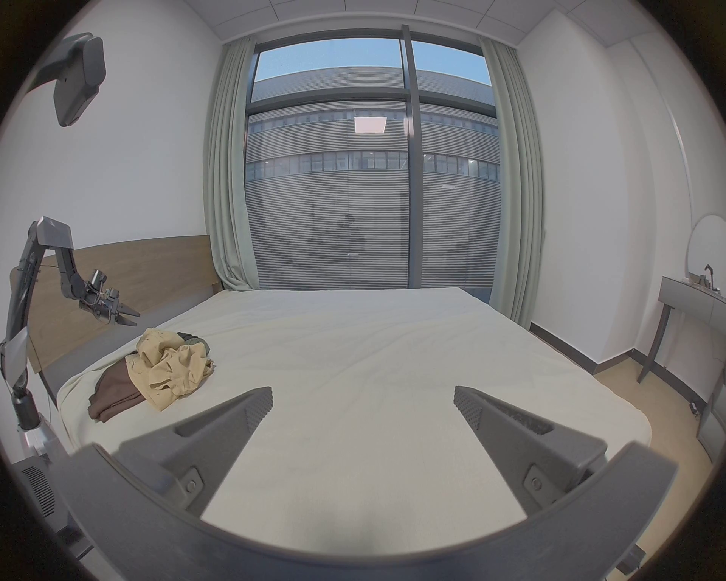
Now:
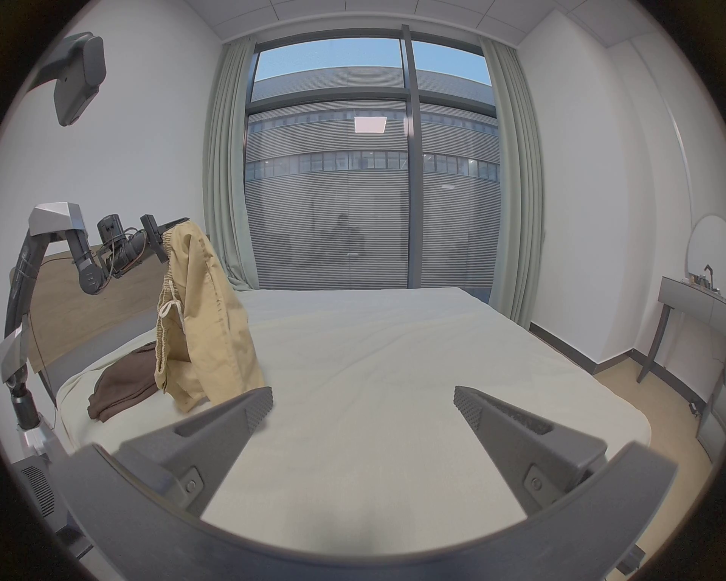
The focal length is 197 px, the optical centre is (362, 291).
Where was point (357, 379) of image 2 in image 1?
[357, 379]
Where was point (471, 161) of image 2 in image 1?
[471, 161]
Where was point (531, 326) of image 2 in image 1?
[531, 326]
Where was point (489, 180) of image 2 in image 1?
[489, 180]
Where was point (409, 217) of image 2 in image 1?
[409, 217]
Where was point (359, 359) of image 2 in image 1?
[359, 359]
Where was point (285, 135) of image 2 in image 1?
[285, 136]
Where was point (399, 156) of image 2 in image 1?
[399, 156]
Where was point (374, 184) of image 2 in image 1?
[375, 184]
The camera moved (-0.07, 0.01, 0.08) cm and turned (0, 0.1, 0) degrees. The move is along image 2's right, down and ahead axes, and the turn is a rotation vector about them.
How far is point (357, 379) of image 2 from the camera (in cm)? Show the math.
In image 1: (357, 379)
Lens distortion: small
Without the rotation = (357, 379) rotated by (0, -0.1, 0) degrees = (357, 379)
Disparity in x = 357 - 357 = 0 px, too small to triangulate
Depth: about 52.7 cm
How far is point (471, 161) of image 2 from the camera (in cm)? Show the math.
In image 1: (471, 161)
Lens distortion: too large to triangulate
Depth: about 127.4 cm
